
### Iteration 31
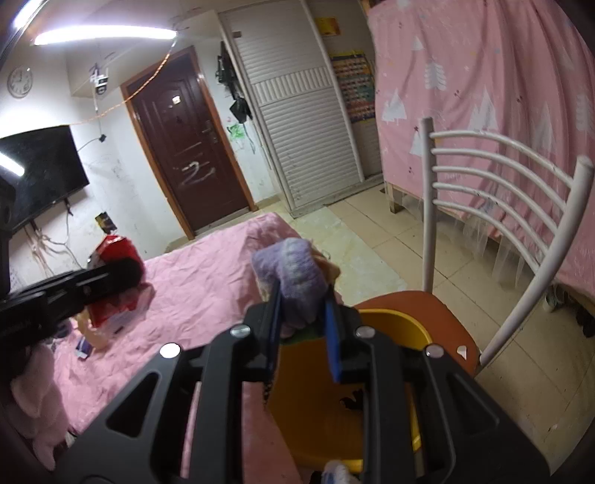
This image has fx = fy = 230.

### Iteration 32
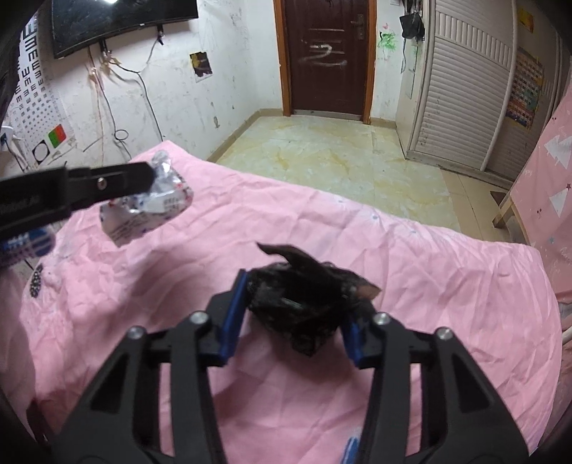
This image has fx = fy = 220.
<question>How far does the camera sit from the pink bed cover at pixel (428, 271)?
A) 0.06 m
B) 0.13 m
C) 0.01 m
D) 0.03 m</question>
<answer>B)</answer>
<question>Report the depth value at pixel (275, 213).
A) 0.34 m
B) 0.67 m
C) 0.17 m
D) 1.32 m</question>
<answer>C)</answer>
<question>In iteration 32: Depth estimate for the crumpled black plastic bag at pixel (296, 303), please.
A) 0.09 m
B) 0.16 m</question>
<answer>A)</answer>
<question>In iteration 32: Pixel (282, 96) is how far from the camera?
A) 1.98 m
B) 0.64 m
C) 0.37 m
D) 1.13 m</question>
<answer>A)</answer>
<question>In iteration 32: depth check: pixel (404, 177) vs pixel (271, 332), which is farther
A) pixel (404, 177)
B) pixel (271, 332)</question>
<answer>A)</answer>
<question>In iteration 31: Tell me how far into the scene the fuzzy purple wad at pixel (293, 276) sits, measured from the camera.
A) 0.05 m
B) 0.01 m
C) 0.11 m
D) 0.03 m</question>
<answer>C)</answer>
